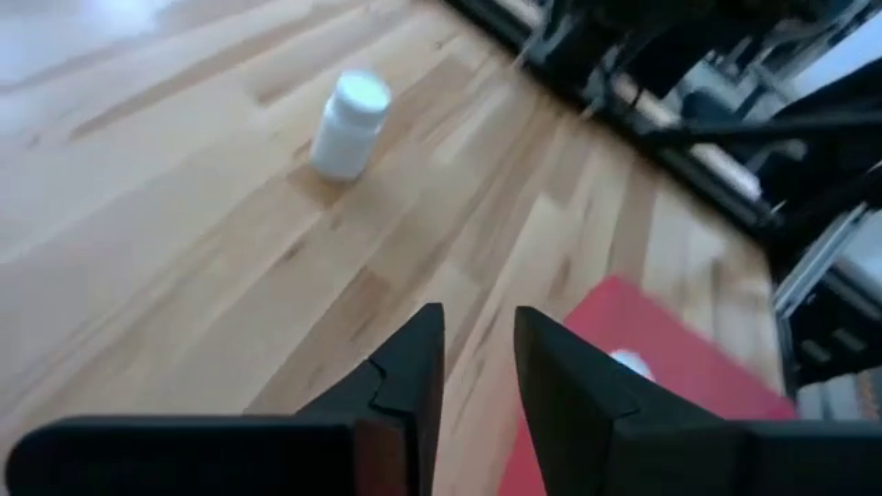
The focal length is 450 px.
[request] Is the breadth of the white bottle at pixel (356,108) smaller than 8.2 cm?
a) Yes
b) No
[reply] a
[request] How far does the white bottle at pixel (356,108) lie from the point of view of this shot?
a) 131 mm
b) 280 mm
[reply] b
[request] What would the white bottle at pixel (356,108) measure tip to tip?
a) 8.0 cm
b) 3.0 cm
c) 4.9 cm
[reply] a
